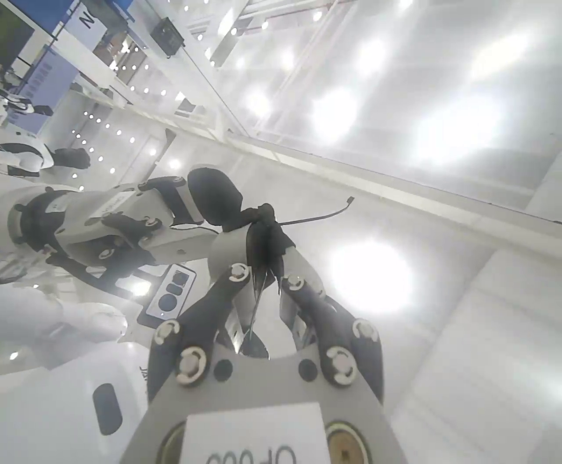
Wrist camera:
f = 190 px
The distance between the lens and the spot at x=226, y=259 is 0.12 meters.
The spot at x=328, y=224 and the spot at x=502, y=384 sit about 1.85 meters from each other.
The depth of the spot at x=502, y=384 is 1.21 meters.
From where the picture was taken, the spot at x=261, y=186 is about 3.35 meters away.
